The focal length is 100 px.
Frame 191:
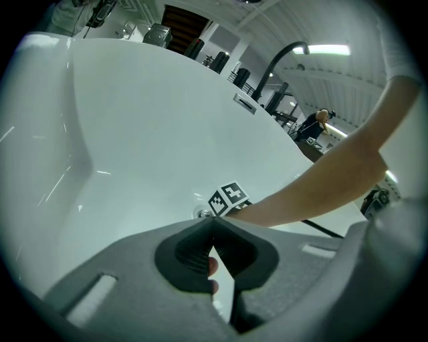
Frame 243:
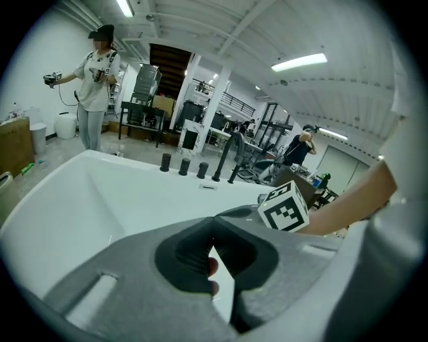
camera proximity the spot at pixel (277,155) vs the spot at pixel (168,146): The spot at pixel (277,155)
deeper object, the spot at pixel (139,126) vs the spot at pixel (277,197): The spot at pixel (139,126)
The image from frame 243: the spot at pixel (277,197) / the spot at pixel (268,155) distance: 4255 millimeters
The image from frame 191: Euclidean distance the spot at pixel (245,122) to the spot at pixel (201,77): 222 millimeters
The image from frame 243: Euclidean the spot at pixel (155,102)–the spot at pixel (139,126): 739 millimeters
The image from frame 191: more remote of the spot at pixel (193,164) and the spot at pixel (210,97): The spot at pixel (193,164)
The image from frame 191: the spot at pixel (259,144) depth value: 428 millimeters
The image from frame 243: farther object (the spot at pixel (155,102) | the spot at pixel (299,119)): The spot at pixel (299,119)
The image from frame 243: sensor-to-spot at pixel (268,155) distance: 3783 millimeters
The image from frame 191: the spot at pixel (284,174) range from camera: 609 millimeters
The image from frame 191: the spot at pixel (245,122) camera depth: 359 millimeters
